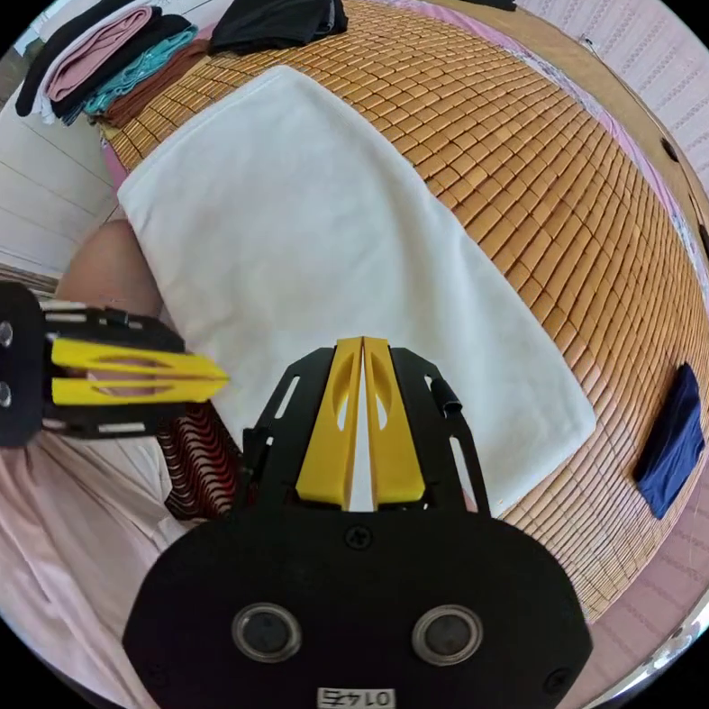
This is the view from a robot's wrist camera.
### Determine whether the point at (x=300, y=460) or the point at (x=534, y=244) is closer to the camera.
point at (x=300, y=460)

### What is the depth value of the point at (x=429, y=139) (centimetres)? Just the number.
28.0

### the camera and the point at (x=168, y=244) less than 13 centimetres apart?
No

